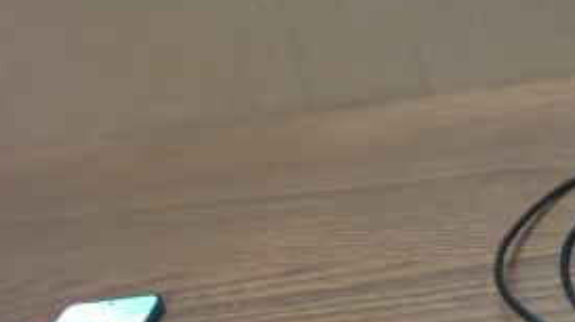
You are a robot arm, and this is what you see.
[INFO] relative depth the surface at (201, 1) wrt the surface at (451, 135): 138 millimetres
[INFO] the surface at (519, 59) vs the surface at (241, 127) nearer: the surface at (519, 59)
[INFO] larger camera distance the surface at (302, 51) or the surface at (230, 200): the surface at (302, 51)
